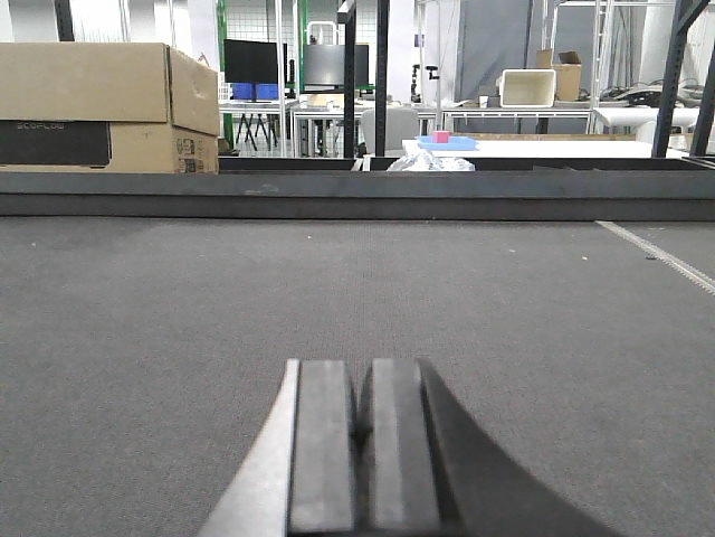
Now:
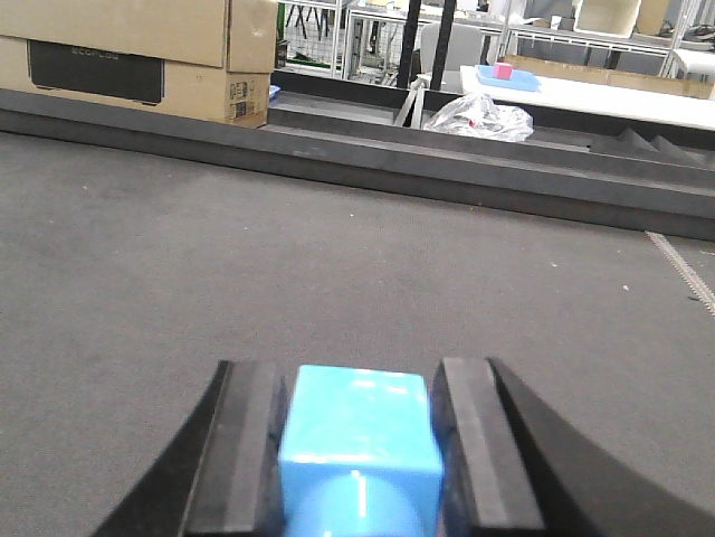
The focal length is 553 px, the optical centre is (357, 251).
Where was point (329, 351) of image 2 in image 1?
[296, 333]
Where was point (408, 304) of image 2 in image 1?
[373, 292]
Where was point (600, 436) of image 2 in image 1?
[583, 363]
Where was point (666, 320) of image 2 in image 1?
[629, 276]
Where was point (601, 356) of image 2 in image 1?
[572, 307]
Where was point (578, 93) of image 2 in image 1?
[513, 145]
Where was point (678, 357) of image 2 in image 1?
[647, 299]
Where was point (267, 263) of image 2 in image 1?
[226, 278]
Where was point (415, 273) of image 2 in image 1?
[377, 270]
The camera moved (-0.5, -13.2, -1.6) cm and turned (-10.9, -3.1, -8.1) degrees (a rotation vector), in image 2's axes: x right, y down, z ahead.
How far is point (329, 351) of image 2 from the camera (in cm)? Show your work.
In image 1: (296, 333)
Lens distortion: small
Without the rotation = (296, 333) rotated by (10.9, 3.1, 8.1) degrees = (323, 220)
Disparity in y = 220 - 351 = -131 px
Pixels from centre = 220 - 251 = -31 px
Depth = (focal length * move down - pixels from centre * move ahead) / disparity = (553 * (-13.2) - (-31) * (-1.6)) / (-131) = (-7299.6 - 49.6) / (-131) = -7349.2 / (-131) = 56.1 cm
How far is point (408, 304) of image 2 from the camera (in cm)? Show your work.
In image 1: (373, 292)
Lens distortion: small
Without the rotation = (373, 292) rotated by (10.9, 3.1, 8.1) degrees = (405, 191)
Disparity in y = 191 - 304 = -113 px
Pixels from centre = 191 - 251 = -60 px
Depth = (focal length * move down - pixels from centre * move ahead) / disparity = (553 * (-13.2) - (-60) * (-1.6)) / (-113) = (-7299.6 - 96) / (-113) = -7395.6 / (-113) = 65.4 cm
